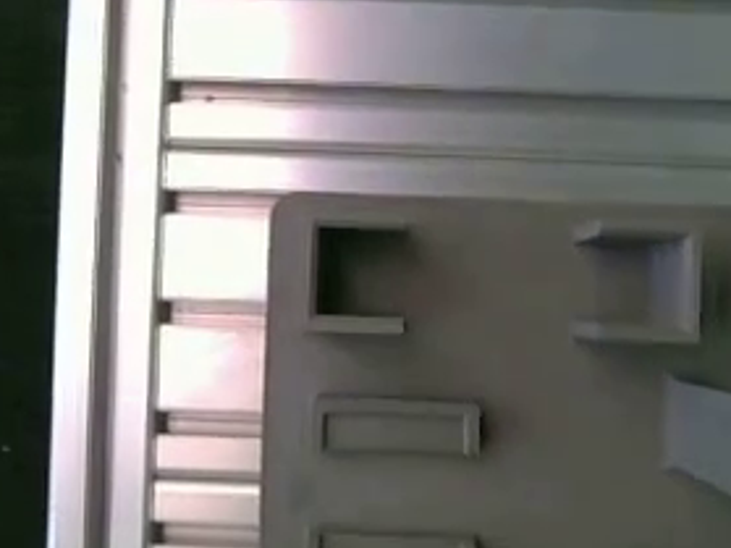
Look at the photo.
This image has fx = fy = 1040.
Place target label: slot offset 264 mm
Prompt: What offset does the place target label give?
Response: The label gives a slot offset of 264 mm.

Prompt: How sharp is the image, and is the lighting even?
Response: The image is a bit blurry, and the lighting is uneven with bright glare on the metal at the left.

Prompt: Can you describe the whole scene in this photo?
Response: A grey plate with rounded corners lies on a ribbed, silvery metal surface. Raised walls on the plate form open-sided brackets and a shallow rectangular frame, with more pieces cut off at the edges of the view. A dark area runs down the left side, beyond the metal edge.

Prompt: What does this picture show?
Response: It shows a grey fixture-like plate with raised rectangular and U-shaped holders, resting on a slotted metal surface.

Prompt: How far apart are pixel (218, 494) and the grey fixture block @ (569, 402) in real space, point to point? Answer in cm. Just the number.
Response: 12.9

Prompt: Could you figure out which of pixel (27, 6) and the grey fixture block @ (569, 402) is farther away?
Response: pixel (27, 6)

